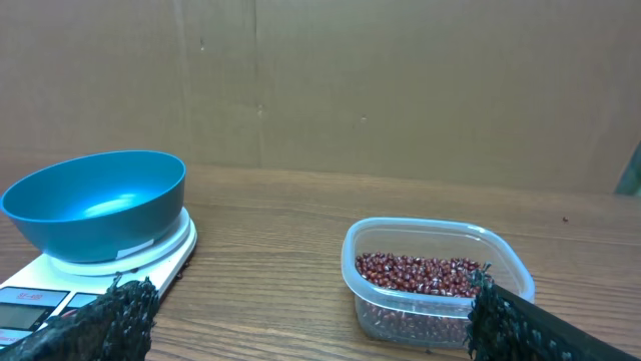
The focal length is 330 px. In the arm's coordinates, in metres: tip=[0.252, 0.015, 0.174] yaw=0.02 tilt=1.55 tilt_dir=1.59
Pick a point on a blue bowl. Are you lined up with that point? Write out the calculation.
Blue bowl: pixel (96, 204)
Where the gripper would land if it went straight down: below the picture
Gap right in the picture: about -0.271 m
Gap up in the picture: about 0.277 m
Picture right, in the arm's axes = (cos(yaw), sin(yaw)) = (cos(0.02), sin(0.02)) = (1.000, 0.020)
Picture up, in the arm's axes = (-sin(yaw), cos(yaw)) = (-0.020, 1.000)
Move = gap right * picture right + gap up * picture up = -0.271 * (1.000, 0.020) + 0.277 * (-0.020, 1.000) = (-0.277, 0.272) m
New position = tip + move = (0.252, 0.015) + (-0.277, 0.272) = (-0.025, 0.287) m
Distance to move = sqrt((-0.277)^2 + 0.272^2) = 0.388 m
Lined up (within 0.02 m)? 0.388 >= 0.02, so no
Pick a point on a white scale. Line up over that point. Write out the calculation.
White scale: pixel (30, 297)
Where the gripper would land if it went straight down: below the picture
Gap right in the picture: about -0.263 m
Gap up in the picture: about 0.153 m
Picture right, in the arm's axes = (cos(yaw), sin(yaw)) = (cos(0.02), sin(0.02)) = (1.000, 0.020)
Picture up, in the arm's axes = (-sin(yaw), cos(yaw)) = (-0.020, 1.000)
Move = gap right * picture right + gap up * picture up = -0.263 * (1.000, 0.020) + 0.153 * (-0.020, 1.000) = (-0.266, 0.148) m
New position = tip + move = (0.252, 0.015) + (-0.266, 0.148) = (-0.014, 0.163) m
Distance to move = sqrt((-0.266)^2 + 0.148^2) = 0.304 m
Lined up already (within 0.02 m)? 0.304 >= 0.02, so no
